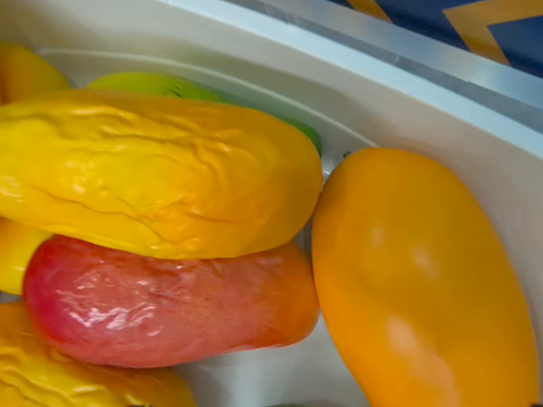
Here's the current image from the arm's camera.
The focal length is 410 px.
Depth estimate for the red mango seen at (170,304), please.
16.2 centimetres.
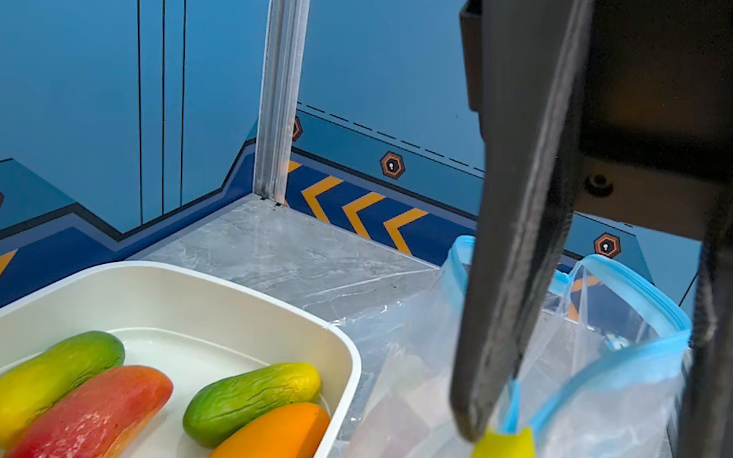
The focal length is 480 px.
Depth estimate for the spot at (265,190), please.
94.5 centimetres.
